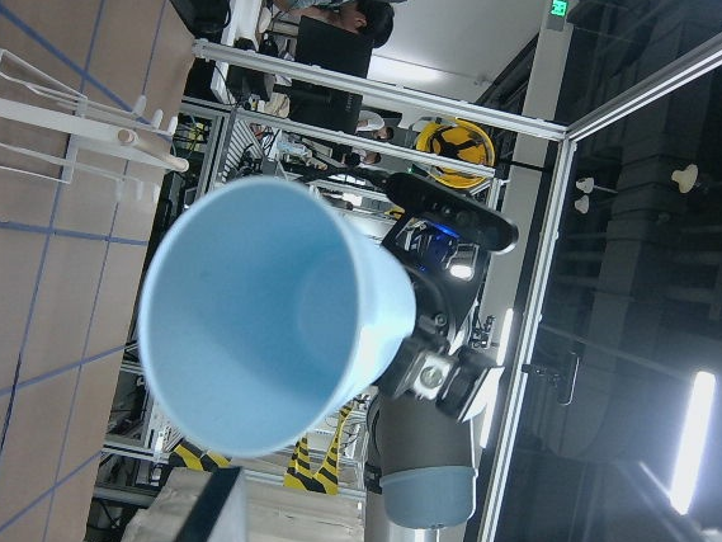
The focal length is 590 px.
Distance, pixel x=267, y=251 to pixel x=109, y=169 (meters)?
roughly 0.955 meters

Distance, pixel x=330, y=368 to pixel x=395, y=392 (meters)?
roughly 0.083 meters

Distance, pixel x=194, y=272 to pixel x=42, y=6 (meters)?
roughly 0.739 meters

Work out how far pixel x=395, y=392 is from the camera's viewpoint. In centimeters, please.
roughly 31.2 centimeters

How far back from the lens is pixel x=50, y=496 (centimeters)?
roughly 110.3 centimeters

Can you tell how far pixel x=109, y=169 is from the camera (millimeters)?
roughly 1062 millimeters

